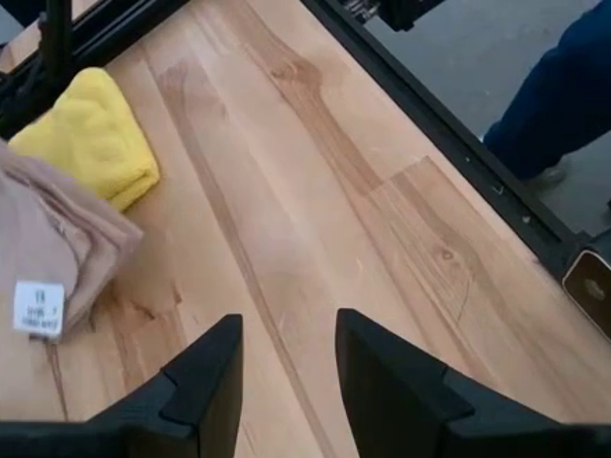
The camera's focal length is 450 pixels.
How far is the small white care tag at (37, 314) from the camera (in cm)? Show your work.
Real size ≈ 3.5 cm
Edges: (36, 333), (40, 283)
Size in pixels = sqrt((40 - 36)^2 + (333 - 283)^2) = 50 px
Distance from the camera = focal length * real size / size in pixels = 450 * 3.5 / 50 = 31.5 cm
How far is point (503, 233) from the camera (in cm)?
23.0
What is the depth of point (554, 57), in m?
0.65
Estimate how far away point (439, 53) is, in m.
1.27
